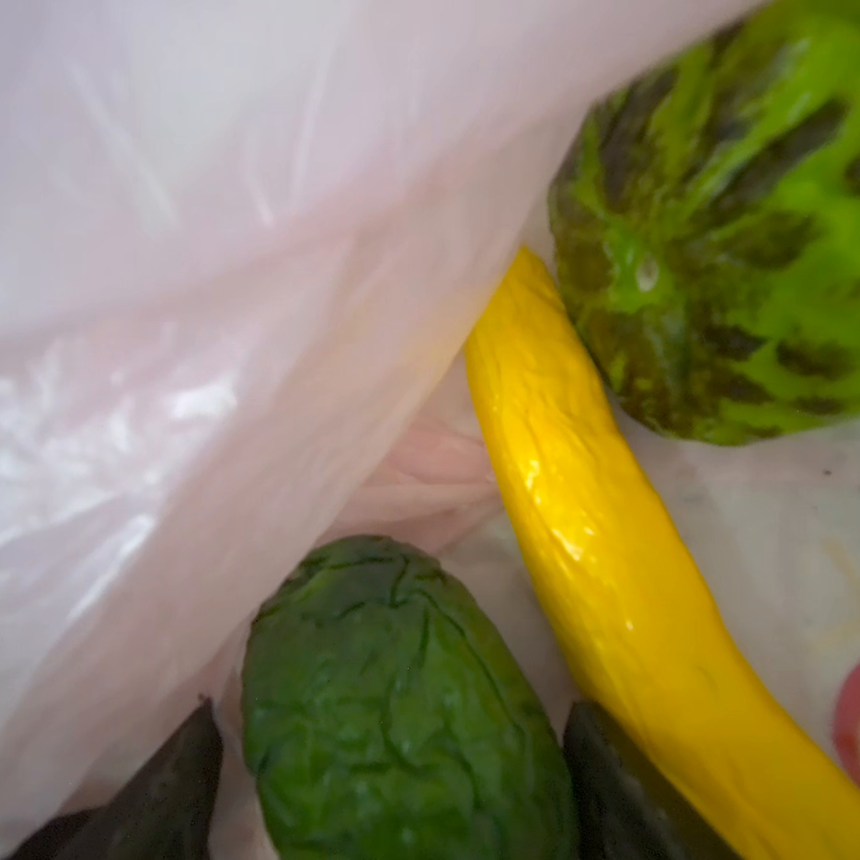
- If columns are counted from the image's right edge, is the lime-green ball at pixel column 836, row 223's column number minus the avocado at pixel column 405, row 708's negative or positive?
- negative
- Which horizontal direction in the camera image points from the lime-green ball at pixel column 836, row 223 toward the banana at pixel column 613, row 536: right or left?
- left
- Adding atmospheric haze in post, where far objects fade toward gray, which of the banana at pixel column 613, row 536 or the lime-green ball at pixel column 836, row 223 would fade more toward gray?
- the banana
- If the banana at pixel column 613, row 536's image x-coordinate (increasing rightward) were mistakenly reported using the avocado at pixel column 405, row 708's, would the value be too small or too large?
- too small
